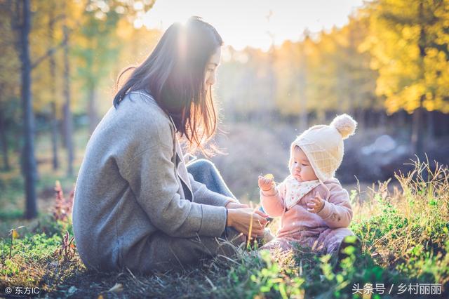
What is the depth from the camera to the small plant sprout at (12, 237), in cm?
394.7
